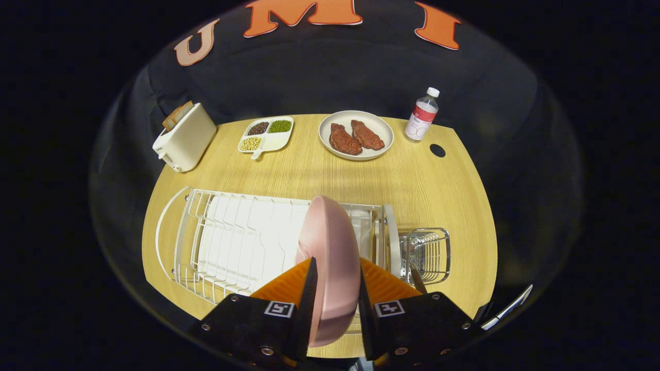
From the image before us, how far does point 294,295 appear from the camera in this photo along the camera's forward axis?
81mm

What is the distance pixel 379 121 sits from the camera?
1.385 ft

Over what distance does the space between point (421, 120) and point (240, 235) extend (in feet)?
1.637

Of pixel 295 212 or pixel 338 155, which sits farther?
pixel 338 155

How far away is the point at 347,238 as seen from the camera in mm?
117

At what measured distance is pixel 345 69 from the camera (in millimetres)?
352

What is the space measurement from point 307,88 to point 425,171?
0.438 metres

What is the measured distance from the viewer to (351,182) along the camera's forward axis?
0.350 m

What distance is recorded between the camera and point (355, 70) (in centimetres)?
35.4

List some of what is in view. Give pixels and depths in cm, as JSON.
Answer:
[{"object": "bottle", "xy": [423, 114], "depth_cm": 32.4}, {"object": "pink plate", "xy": [330, 232], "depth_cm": 11.5}]

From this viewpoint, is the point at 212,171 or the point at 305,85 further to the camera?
the point at 305,85

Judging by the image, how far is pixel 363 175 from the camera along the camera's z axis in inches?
14.10

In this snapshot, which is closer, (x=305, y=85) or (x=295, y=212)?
(x=295, y=212)

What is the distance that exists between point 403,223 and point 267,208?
266 millimetres

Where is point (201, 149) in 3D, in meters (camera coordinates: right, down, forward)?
(-0.401, -0.148, 0.376)

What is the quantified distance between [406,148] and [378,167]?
0.378ft

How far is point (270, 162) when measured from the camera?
15.00 inches

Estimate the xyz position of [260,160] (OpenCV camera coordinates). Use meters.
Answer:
(-0.185, -0.089, 0.382)
